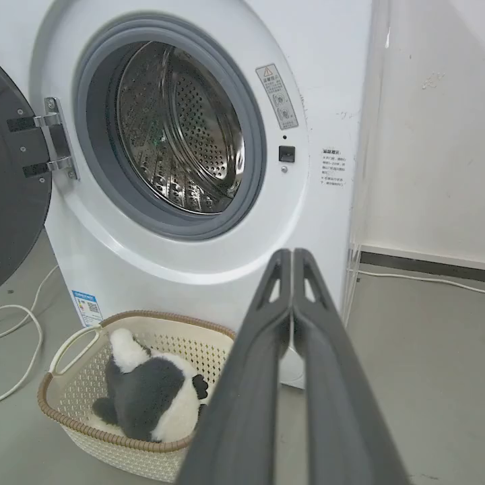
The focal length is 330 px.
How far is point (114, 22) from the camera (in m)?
0.448
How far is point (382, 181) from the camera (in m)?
0.934
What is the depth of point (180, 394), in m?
0.534
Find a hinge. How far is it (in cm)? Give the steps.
Pixel: (48, 122)
Edges: (50, 171), (54, 98)
Span in pixels = sqrt((54 - 50)^2 + (171 - 98)^2) = 73 px
Actual span: about 11.9 cm
Depth = focal length * actual span / span in pixels = 330 * 11.9 / 73 = 53.8 cm
